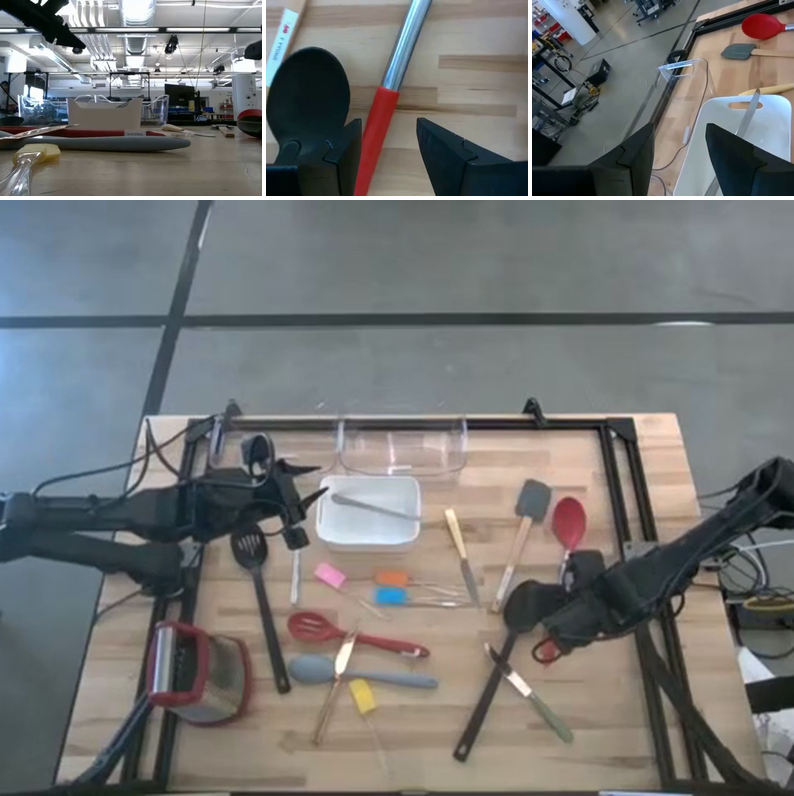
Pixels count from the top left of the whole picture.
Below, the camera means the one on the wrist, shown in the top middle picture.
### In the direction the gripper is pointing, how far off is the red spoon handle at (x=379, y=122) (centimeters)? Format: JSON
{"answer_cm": 3.6}

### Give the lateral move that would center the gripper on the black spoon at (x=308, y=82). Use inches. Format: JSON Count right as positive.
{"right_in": -2.5}

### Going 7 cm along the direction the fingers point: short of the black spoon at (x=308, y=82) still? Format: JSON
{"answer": false}

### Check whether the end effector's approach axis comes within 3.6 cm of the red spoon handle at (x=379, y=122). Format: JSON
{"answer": true}

